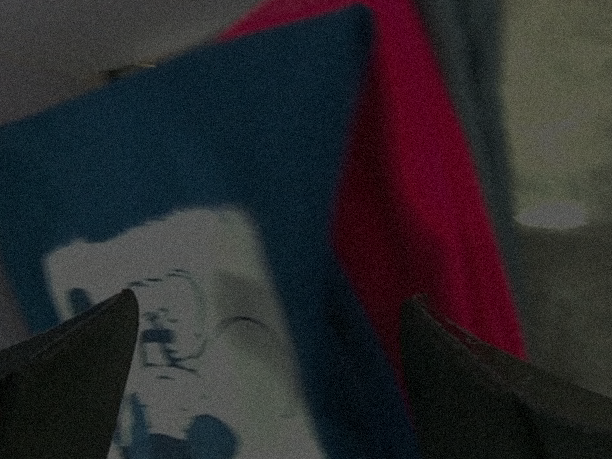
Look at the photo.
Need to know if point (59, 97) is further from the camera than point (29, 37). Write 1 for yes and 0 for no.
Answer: 1
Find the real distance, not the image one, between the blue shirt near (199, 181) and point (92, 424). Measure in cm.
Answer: 9.2 cm
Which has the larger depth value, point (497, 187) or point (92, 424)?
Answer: Point (497, 187)
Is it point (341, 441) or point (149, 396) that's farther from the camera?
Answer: Point (149, 396)
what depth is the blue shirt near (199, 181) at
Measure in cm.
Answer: 18.0 cm
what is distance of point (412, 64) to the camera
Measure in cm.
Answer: 16.8 cm
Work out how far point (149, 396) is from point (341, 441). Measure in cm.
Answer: 8.8 cm
